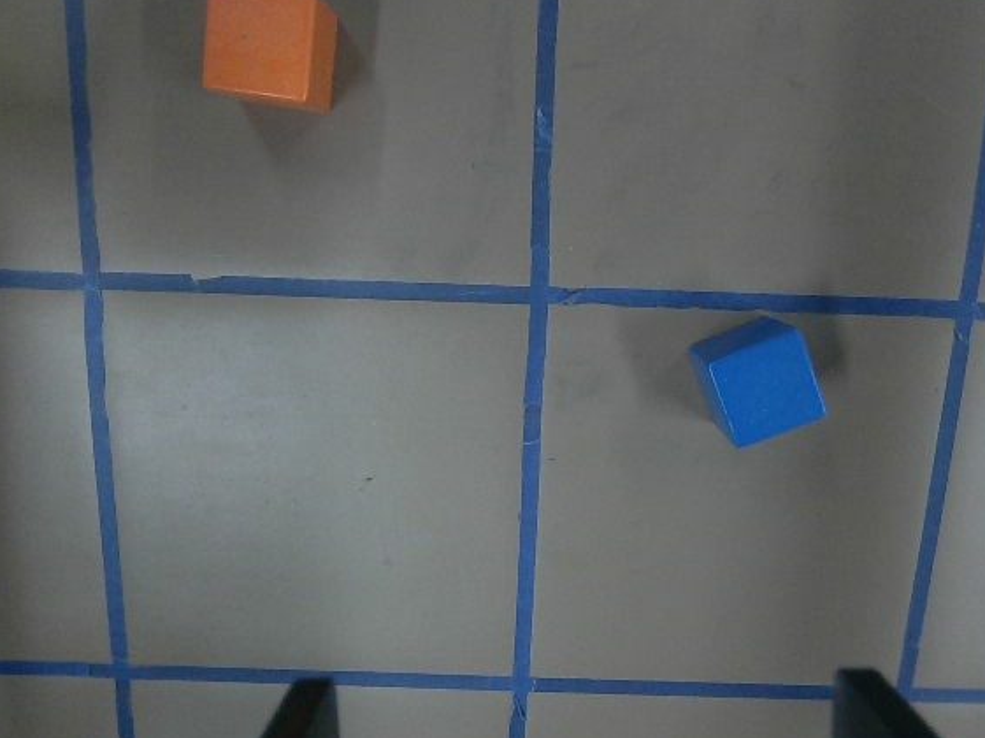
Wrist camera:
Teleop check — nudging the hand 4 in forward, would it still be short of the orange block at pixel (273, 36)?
yes
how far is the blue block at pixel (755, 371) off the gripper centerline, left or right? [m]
That's 0.105 m to the right.
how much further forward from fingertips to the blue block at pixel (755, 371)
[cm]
Roughly 25.5 cm.
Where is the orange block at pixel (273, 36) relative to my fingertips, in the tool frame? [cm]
You'd move 12.6 cm to the left, 19.8 cm up and 23.6 cm forward.
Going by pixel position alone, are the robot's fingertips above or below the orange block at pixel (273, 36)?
In the frame, the robot's fingertips are below the orange block at pixel (273, 36).
